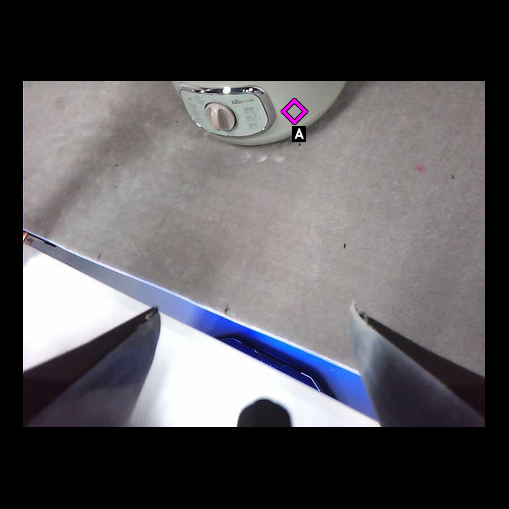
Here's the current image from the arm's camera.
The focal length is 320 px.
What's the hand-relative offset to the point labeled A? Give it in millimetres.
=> Right by 41 mm, up by 89 mm, forward by 327 mm
